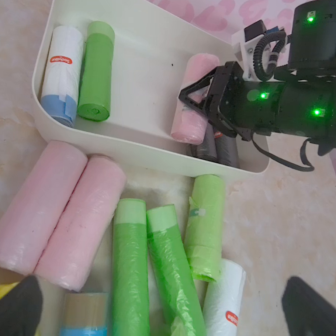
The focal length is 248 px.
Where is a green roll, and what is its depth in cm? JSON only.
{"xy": [96, 70], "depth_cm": 34.4}
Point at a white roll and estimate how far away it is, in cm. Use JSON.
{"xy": [63, 70], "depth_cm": 31.5}
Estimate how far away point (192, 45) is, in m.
0.477
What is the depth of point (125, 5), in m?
0.409
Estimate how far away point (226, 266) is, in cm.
32.9
